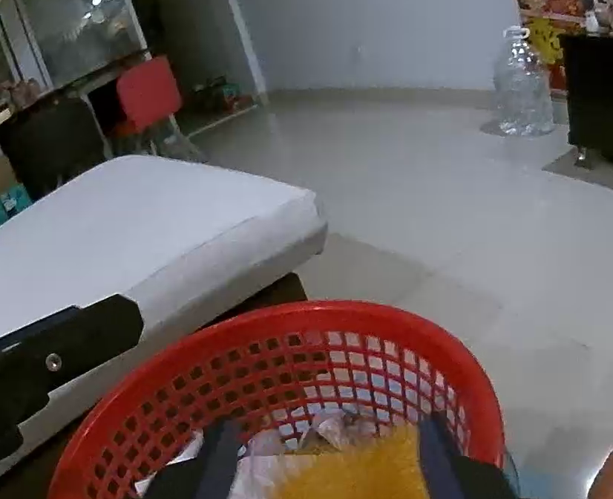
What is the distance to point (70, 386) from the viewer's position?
40.1cm

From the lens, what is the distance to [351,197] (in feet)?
5.036

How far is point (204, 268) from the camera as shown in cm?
47.0

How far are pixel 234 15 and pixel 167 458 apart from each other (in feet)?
12.217

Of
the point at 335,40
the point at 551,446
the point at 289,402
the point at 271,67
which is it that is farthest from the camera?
the point at 271,67

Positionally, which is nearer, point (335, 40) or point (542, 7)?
point (542, 7)

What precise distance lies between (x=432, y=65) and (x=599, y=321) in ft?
5.852

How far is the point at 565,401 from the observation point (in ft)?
2.085

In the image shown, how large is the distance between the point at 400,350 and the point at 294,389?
8.2cm

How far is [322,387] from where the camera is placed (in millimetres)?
281

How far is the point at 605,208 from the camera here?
1061mm

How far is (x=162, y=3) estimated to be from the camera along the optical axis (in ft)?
13.715

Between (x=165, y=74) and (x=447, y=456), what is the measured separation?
2495 mm

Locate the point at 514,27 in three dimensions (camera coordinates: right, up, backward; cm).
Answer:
(78.9, 90.4, -151.9)

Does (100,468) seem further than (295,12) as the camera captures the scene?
No

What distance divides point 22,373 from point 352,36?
2.769m

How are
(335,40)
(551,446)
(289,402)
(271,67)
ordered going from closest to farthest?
1. (289,402)
2. (551,446)
3. (335,40)
4. (271,67)

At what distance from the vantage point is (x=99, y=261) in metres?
0.510

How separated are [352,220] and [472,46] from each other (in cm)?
119.1

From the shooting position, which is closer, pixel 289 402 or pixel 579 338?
pixel 289 402

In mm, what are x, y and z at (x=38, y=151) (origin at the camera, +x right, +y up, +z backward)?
(-1342, 534, -1995)

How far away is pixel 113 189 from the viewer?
772mm

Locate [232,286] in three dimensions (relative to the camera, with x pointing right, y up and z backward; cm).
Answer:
(-8.0, -4.0, -49.5)
